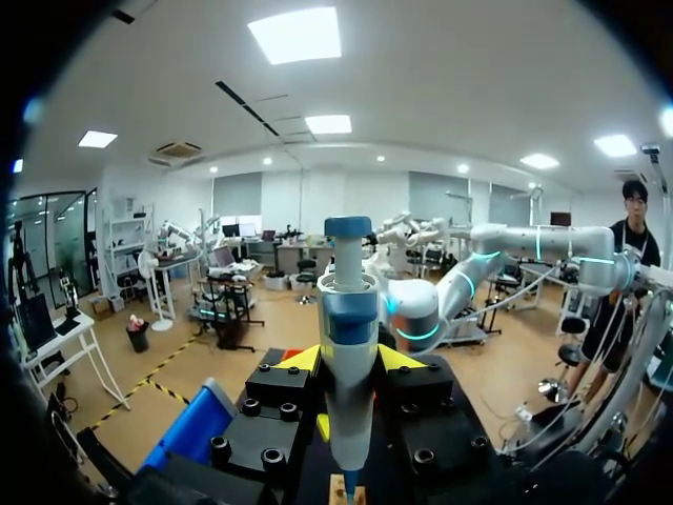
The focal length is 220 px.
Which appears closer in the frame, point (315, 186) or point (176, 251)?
point (176, 251)

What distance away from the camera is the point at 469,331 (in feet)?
6.753

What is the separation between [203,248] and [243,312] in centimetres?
102.5

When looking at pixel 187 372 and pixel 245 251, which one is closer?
pixel 187 372

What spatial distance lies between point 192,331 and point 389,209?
4688 mm

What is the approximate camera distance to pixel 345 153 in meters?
3.834

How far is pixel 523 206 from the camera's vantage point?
195.09 inches

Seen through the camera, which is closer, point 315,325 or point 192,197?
point 315,325

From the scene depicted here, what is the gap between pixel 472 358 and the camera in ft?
6.071

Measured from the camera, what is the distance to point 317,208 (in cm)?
519.5

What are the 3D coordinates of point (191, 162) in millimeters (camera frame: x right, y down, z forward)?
(-3112, -2016, 3333)

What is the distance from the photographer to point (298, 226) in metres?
5.314

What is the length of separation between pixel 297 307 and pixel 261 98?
2.761 m

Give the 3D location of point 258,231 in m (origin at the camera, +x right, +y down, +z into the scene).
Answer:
(-2.294, -0.802, 5.391)

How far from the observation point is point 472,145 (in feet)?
9.452

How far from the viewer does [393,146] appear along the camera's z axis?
335.6 centimetres

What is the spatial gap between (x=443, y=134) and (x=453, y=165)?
60.72 inches

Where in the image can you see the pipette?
(348,337)
